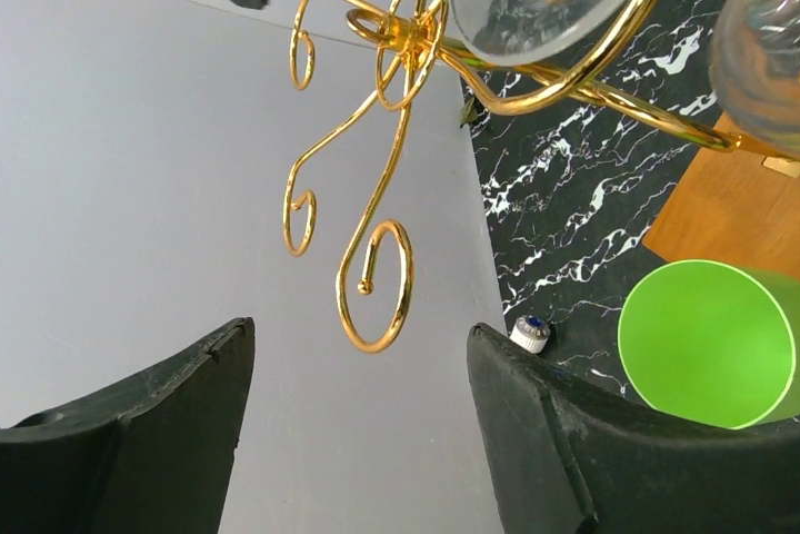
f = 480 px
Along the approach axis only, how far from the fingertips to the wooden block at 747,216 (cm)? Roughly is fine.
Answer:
17 cm.
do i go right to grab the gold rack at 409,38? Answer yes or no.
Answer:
Yes.
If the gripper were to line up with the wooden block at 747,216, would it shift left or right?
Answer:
Right, that's it.
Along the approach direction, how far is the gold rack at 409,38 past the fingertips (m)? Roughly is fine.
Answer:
The gold rack at 409,38: 0.12 m.
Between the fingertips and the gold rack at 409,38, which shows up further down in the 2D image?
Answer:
The fingertips are further down in the 2D image.
